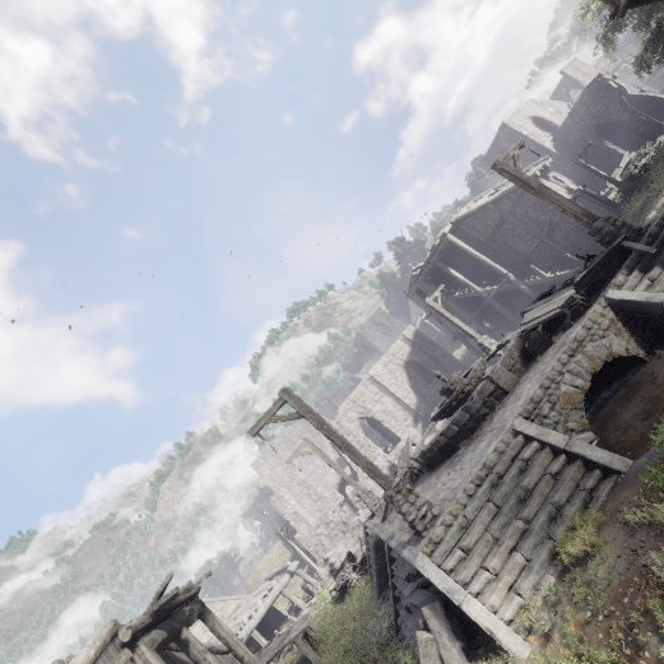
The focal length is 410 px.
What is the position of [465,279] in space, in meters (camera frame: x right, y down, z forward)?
(10.12, -3.92, 31.21)

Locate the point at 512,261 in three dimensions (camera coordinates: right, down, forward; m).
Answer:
(13.32, -5.13, 30.49)

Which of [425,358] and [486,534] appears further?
[425,358]

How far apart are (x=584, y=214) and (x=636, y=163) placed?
23719 mm

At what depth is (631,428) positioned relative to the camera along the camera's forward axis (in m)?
8.37

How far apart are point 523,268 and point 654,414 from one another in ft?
79.7

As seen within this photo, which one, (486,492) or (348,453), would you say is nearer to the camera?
(486,492)

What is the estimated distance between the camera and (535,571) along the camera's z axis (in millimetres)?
7154

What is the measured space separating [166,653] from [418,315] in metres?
49.1

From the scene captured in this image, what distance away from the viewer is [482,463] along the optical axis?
29.8 ft

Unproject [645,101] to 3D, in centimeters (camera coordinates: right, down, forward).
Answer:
(2579, -1894, 3461)

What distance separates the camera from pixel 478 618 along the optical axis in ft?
23.0

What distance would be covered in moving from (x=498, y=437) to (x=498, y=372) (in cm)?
377

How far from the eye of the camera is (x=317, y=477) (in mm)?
52572

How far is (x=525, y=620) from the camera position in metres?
6.75

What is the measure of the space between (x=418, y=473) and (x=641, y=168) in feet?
91.4

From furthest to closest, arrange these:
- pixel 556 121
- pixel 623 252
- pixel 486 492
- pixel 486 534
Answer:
pixel 556 121, pixel 623 252, pixel 486 492, pixel 486 534

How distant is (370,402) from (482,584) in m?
28.7

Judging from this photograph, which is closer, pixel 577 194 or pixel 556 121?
pixel 577 194

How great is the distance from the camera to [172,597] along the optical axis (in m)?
11.3

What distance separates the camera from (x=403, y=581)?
10.4m

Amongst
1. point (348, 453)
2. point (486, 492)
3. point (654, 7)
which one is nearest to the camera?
point (486, 492)

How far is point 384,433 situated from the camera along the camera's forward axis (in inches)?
1420
